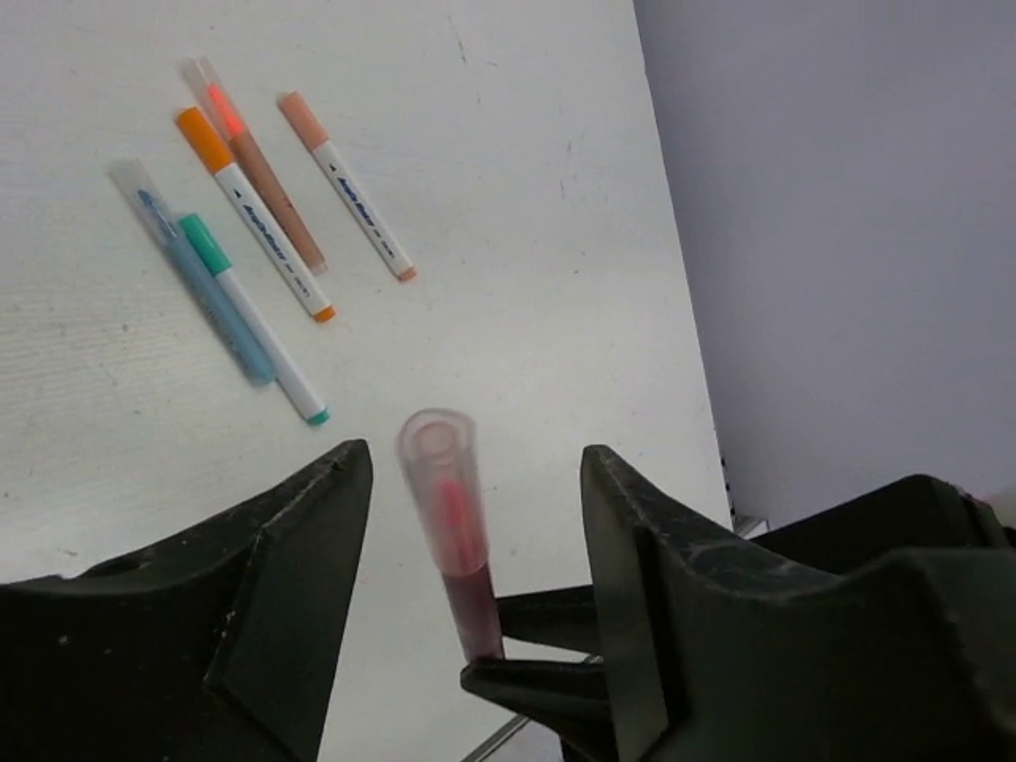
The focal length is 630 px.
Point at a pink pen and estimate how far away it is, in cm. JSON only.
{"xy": [456, 508], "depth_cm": 11.8}
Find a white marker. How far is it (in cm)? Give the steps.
Position in the image: (308, 127)
Endpoints: (286, 95), (410, 278)
Size in pixels = √((410 − 286)² + (278 − 95)²) = 221 px
Actual size ≈ 12.2 cm
Distance = focal length × actual size / size in pixels = 630 × 12.2 / 221 = 34.8 cm
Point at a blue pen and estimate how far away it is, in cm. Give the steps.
Position in the image: (129, 175)
Endpoints: (120, 162), (267, 383)
Size in pixels = √((267 − 120)² + (383 − 162)²) = 265 px
Actual size ≈ 12.1 cm
Distance = focal length × actual size / size in pixels = 630 × 12.1 / 265 = 28.8 cm
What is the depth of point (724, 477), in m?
0.730
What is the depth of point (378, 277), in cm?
38.1
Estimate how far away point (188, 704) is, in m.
0.067
